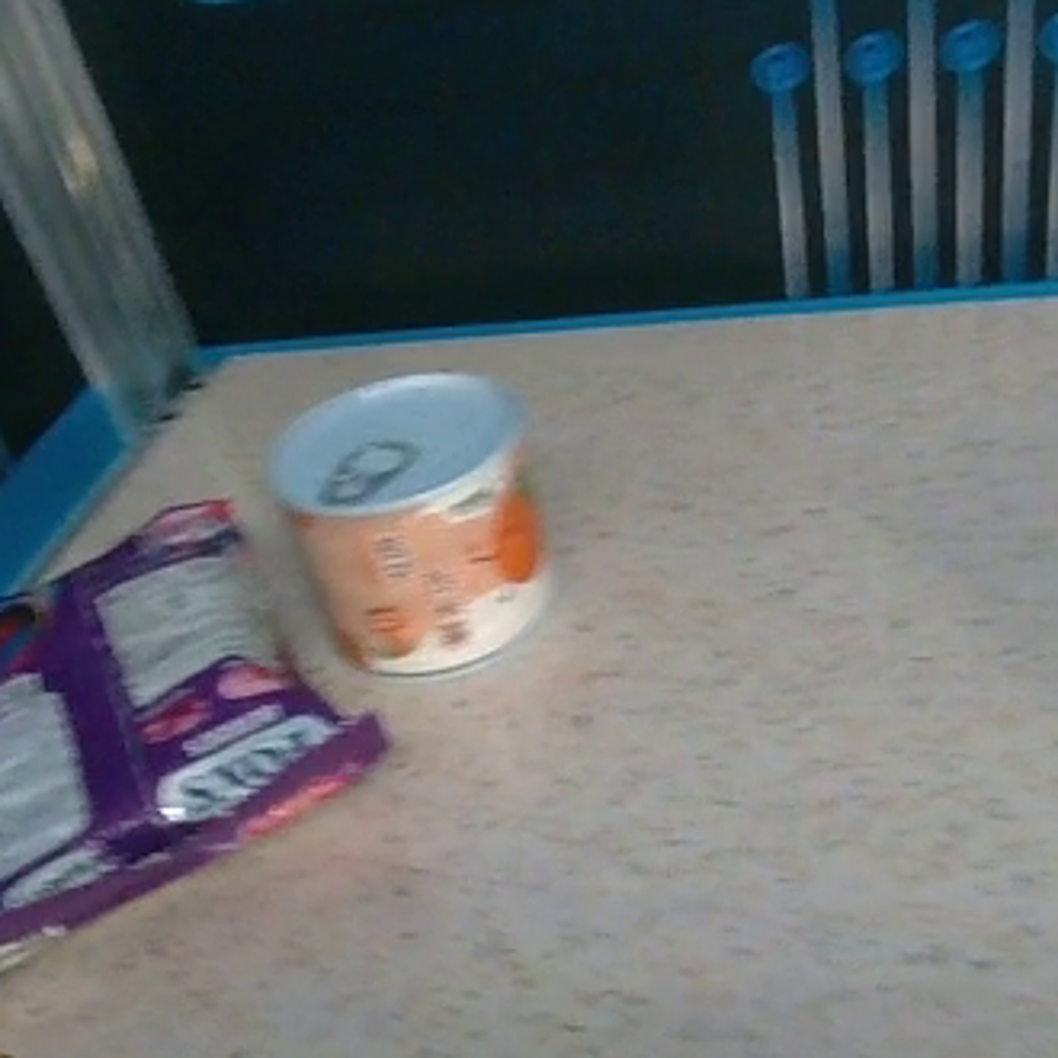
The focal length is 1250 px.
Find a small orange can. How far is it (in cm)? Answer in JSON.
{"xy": [408, 524], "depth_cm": 34.0}
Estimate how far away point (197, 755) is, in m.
0.319
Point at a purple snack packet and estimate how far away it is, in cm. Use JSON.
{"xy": [88, 745], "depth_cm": 33.0}
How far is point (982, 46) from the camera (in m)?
0.480
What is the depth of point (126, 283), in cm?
58.4
